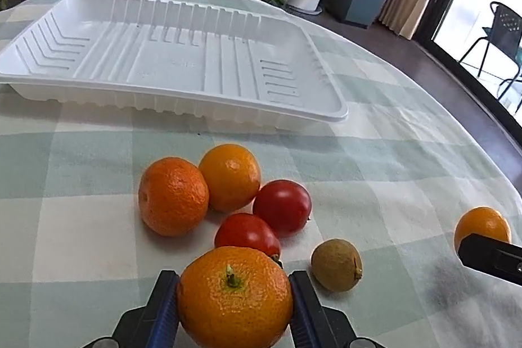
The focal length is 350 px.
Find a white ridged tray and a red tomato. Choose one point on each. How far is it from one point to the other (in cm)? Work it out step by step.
White ridged tray: at (160, 54), depth ≈ 30.4 cm
Red tomato: at (282, 202), depth ≈ 18.2 cm
Difference across the image ≈ 16.4 cm
Depth difference = 30.4 − 18.2 = 12.2 cm
Straight-line distance = √(difference across the image² + depth difference²) = √(16.4² + 12.2²) = 20.4 cm
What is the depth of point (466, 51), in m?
2.150
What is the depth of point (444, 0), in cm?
199.1
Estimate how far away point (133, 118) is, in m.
0.233
